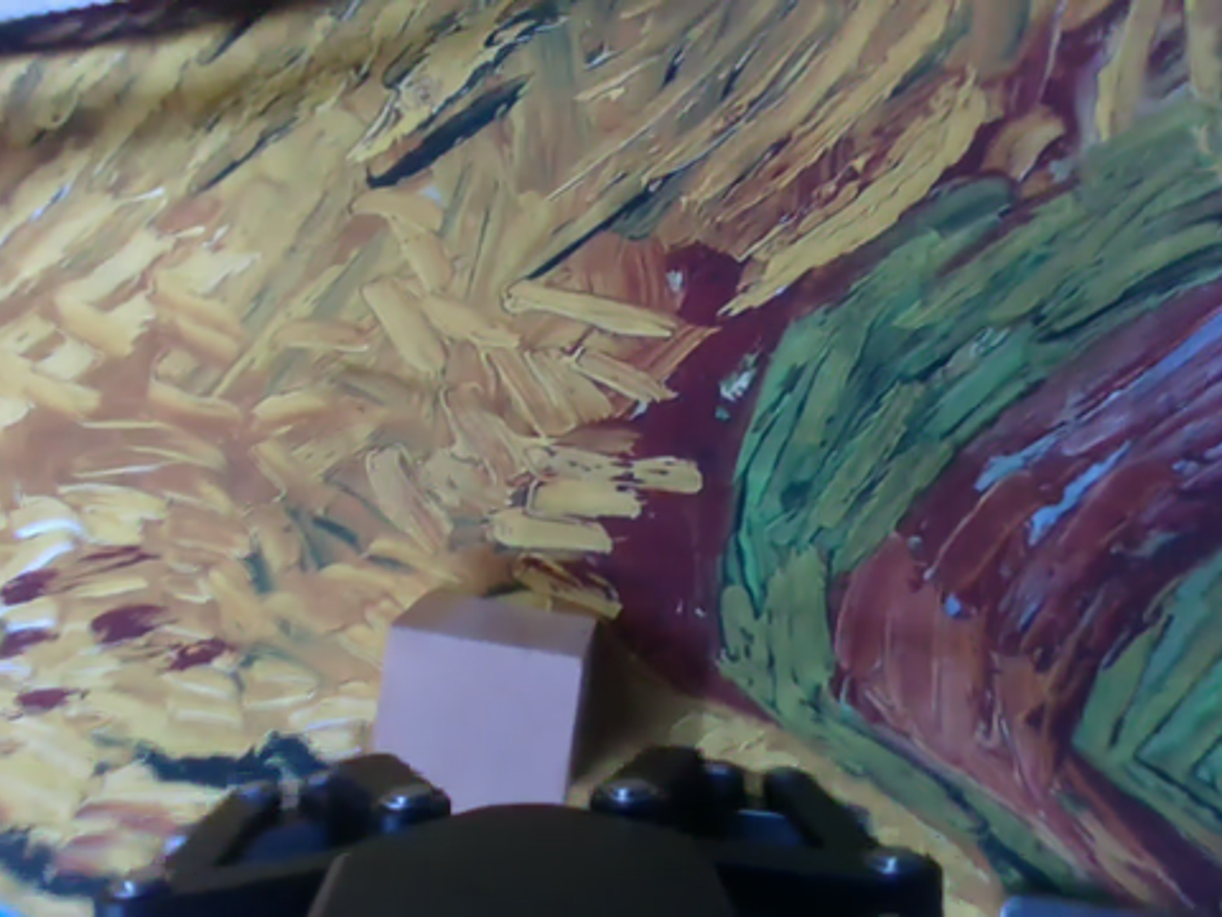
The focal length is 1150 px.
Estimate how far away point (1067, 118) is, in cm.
36.9
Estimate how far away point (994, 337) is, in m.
0.37
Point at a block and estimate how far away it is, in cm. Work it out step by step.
Position in the image: (484, 683)
Endpoints: (382, 690), (575, 722)
Apparent span = sqrt((575 - 382)^2 + (722 - 690)^2) = 196 px
True span: about 5.8 cm
Distance = focal length * true span / apparent span = 1150 * 5.8 / 196 = 34.0 cm
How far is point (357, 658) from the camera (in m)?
0.40
